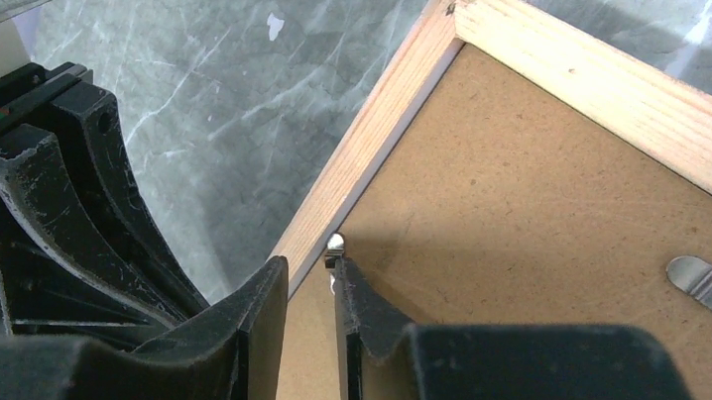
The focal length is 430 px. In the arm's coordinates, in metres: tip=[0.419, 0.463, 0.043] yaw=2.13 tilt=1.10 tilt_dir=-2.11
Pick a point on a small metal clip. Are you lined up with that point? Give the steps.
Small metal clip: pixel (698, 278)
Spot straight below the gripper: (352, 262)
Gap right in the picture ≈ 0.103 m
Gap up in the picture ≈ 0.002 m
Picture right, in the arm's axes = (cos(yaw), sin(yaw)) = (cos(2.13), sin(2.13)) = (-0.531, 0.848)
Picture up, in the arm's axes = (-sin(yaw), cos(yaw)) = (-0.848, -0.531)
Move = gap right × picture right + gap up × picture up = 0.103 × (-0.531, 0.848) + 0.002 × (-0.848, -0.531) = (-0.056, 0.086) m
Goal = tip + move = (0.419, 0.463) + (-0.056, 0.086) = (0.363, 0.549) m
Length of the move = √((-0.056)² + 0.086²) = 0.103 m
Lined up (within 0.02 m)? 0.103 ≥ 0.02, so no
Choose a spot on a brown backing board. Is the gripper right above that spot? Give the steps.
Brown backing board: pixel (520, 223)
Spot straight below the gripper: (352, 262)
Gap right in the picture ≈ 0.063 m
Gap up in the picture ≈ 0.015 m
Picture right, in the arm's axes = (cos(yaw), sin(yaw)) = (cos(2.13), sin(2.13)) = (-0.531, 0.848)
Picture up, in the arm's axes = (-sin(yaw), cos(yaw)) = (-0.848, -0.531)
Move = gap right × picture right + gap up × picture up = 0.063 × (-0.531, 0.848) + 0.015 × (-0.848, -0.531) = (-0.046, 0.045) m
Goal = tip + move = (0.419, 0.463) + (-0.046, 0.045) = (0.373, 0.508) m
Length of the move = √((-0.046)² + 0.045²) = 0.064 m
Lined up (within 0.02 m)? 0.064 ≥ 0.02, so no
